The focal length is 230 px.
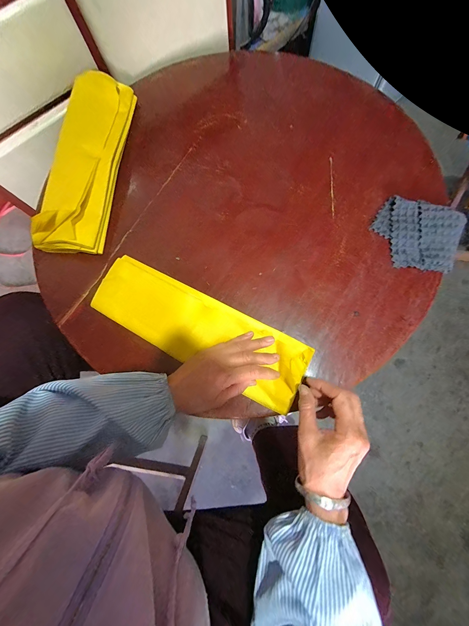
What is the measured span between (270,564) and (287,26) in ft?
5.547

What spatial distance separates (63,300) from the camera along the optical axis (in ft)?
1.318

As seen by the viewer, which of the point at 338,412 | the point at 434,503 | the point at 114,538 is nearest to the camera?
the point at 114,538

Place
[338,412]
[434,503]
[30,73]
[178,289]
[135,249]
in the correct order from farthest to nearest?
[434,503], [30,73], [135,249], [178,289], [338,412]

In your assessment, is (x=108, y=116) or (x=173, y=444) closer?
(x=108, y=116)

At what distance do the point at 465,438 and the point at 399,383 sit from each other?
0.833ft

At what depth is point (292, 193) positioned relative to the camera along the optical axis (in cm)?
43.7

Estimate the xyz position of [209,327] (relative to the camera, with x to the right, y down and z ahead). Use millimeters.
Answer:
(-39, 23, 371)

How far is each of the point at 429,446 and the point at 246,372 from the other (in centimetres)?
86.0

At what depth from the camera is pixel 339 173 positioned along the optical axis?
1.451 ft

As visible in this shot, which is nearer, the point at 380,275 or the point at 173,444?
the point at 380,275

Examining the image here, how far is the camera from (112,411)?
11.37 inches

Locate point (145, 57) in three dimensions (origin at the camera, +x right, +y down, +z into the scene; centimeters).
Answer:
(-21.7, -62.5, 57.5)

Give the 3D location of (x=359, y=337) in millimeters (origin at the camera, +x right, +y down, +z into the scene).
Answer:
(199, 39, 375)

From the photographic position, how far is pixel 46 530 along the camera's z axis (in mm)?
174

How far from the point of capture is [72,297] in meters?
0.406

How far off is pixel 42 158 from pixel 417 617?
5.296ft

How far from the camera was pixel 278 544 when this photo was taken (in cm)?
26.1

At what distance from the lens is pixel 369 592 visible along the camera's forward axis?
0.742 ft

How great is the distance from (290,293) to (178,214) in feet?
0.827

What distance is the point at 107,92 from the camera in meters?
0.443

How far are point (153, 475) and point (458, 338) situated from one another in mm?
1106

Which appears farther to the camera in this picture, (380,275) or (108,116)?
(108,116)
